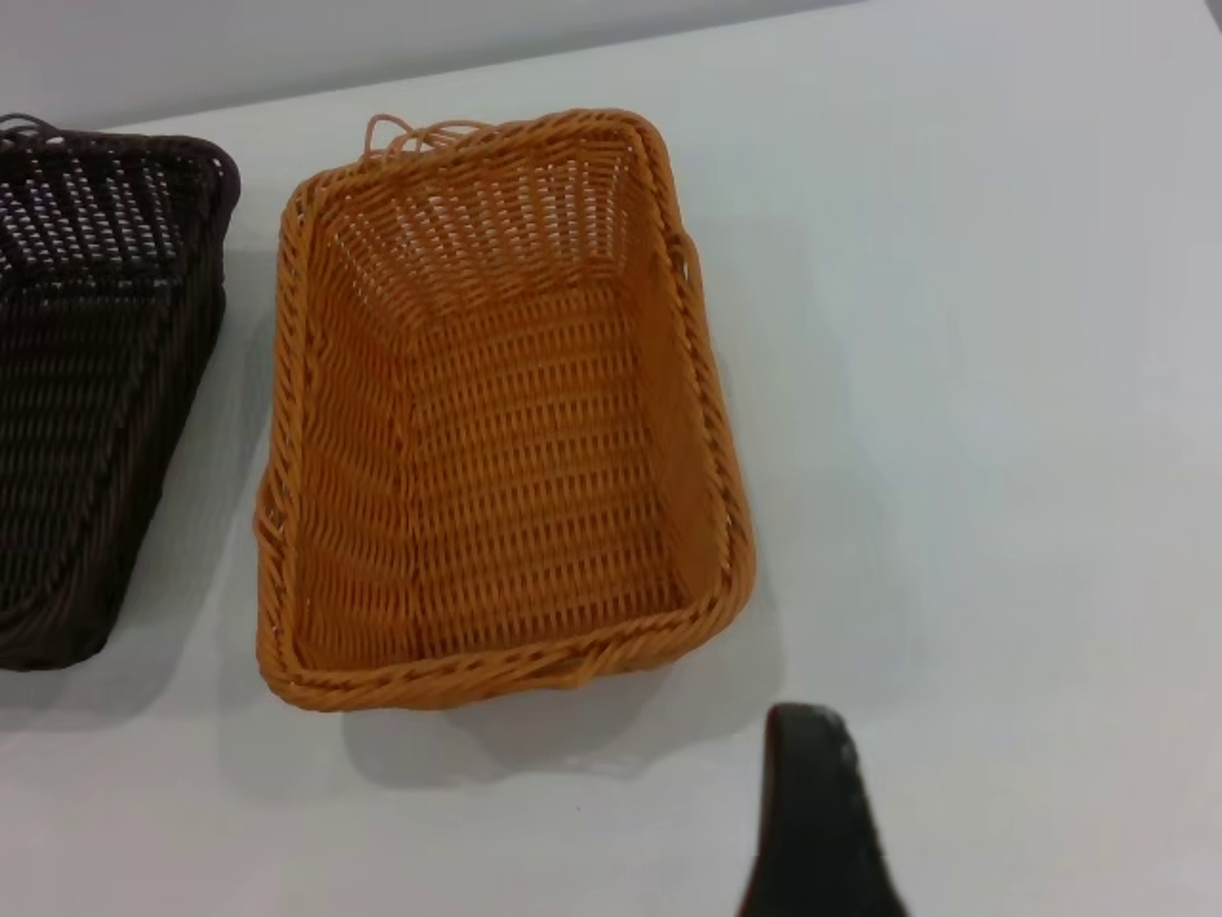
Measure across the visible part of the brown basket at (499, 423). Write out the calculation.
Actual span ≈ 19.0 cm
Edges: (274, 417), (722, 404)
Apparent span = √((722 − 274)² + (417 − 404)²) = 448 px
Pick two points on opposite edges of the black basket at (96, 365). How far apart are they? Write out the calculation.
Actual span ≈ 25.3 cm
Edges: (120, 134), (120, 612)
Apparent span = 612 − 134 = 478 px
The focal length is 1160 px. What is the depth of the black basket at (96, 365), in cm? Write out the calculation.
Depth = focal length × actual span / apparent span = 1160 × 25.3 / 478 = 61.4 cm
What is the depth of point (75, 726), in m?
0.53
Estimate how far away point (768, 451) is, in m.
0.55
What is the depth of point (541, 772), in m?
0.48
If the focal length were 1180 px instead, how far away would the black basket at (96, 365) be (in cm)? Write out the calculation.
Depth = focal length × actual span / apparent span = 1180 × 25.3 / 478 = 62.5 cm
